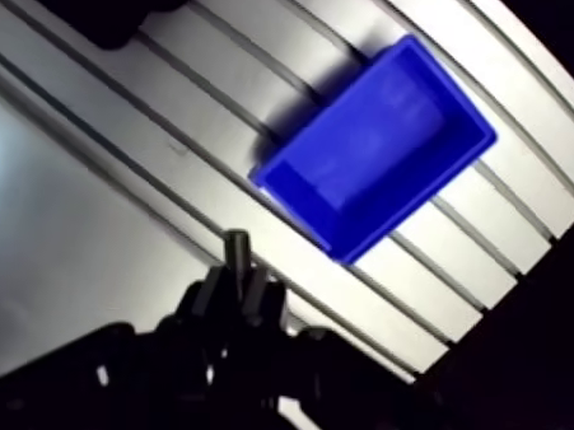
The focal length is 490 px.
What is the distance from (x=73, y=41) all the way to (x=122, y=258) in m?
0.214

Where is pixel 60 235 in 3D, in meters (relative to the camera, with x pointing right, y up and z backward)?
(-0.228, -0.019, -0.453)

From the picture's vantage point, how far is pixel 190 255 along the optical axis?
17.74 inches

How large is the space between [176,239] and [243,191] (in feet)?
0.257

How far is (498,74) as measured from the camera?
38.6 centimetres

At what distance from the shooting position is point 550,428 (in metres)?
1.605

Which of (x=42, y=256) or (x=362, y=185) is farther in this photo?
(x=42, y=256)

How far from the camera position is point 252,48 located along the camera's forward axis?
402mm

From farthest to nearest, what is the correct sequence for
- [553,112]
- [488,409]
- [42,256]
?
[488,409] → [42,256] → [553,112]

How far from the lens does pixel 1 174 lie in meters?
0.438

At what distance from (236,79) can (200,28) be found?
56 millimetres

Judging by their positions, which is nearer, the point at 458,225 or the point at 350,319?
the point at 458,225

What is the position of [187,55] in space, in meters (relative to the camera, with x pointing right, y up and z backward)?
(-0.087, 0.138, -0.401)

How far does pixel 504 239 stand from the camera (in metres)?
0.432

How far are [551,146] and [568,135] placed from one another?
2.1 cm

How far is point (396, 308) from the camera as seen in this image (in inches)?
18.25

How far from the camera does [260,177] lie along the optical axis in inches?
14.34

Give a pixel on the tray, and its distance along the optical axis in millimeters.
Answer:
(369, 144), 414 millimeters
